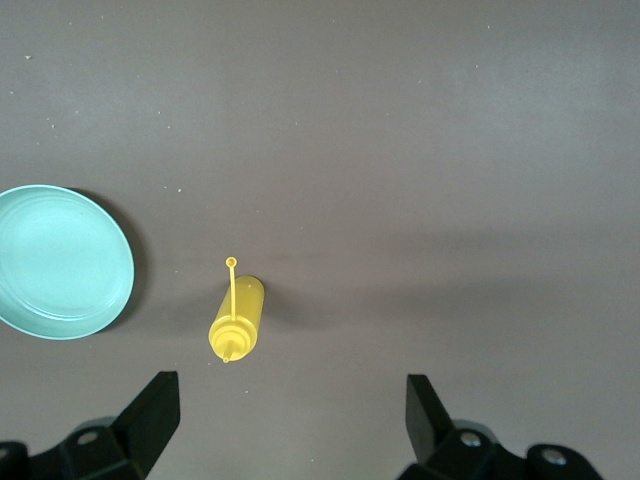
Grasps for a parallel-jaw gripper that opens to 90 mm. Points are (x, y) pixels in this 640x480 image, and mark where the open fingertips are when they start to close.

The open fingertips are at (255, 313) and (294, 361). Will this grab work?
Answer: No

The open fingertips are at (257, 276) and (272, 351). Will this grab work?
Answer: No

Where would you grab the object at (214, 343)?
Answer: [[217, 286], [238, 362]]

